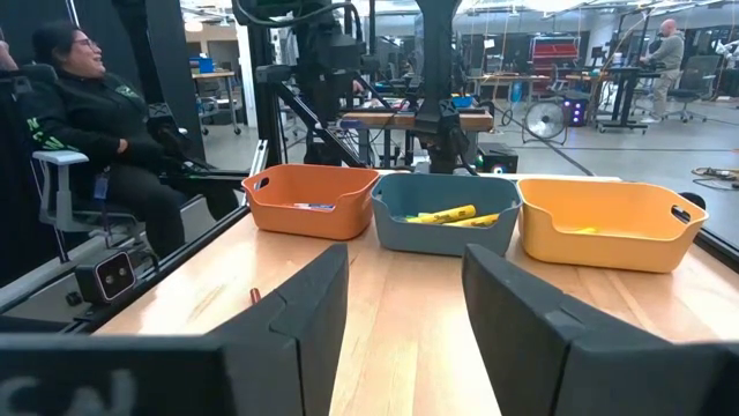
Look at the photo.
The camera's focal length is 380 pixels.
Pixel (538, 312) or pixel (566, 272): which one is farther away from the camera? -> Pixel (566, 272).
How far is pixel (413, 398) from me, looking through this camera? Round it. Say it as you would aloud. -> Thirty-one centimetres.
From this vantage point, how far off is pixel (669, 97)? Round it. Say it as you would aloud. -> Three hundred eighty-two centimetres.
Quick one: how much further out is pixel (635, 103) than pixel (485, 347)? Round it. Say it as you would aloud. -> Three hundred seventy-eight centimetres.
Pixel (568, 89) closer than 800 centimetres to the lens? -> Yes.
